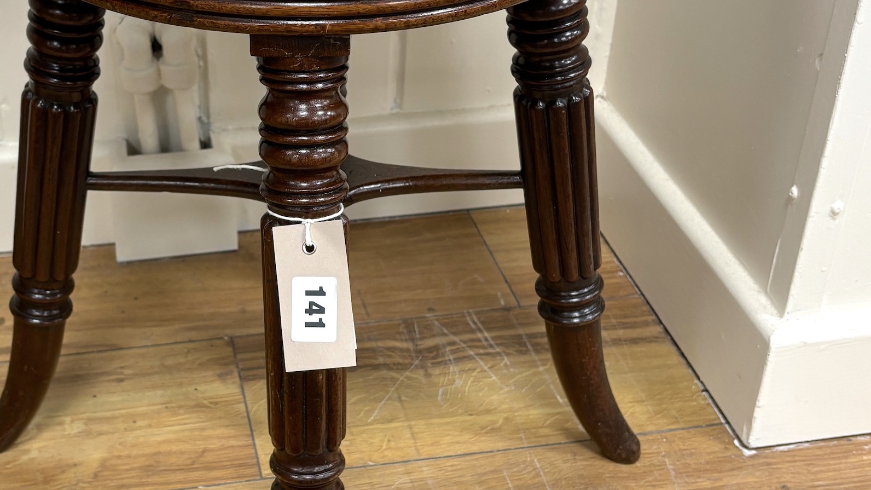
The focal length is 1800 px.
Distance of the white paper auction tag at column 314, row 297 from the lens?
97.2 centimeters.
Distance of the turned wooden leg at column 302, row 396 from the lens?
100.2 centimeters.
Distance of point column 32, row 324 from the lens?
123.8 centimeters.
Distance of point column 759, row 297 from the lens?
129.3 centimeters.
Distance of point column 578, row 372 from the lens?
124.7 centimeters.
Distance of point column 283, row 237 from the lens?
96.5 centimeters.
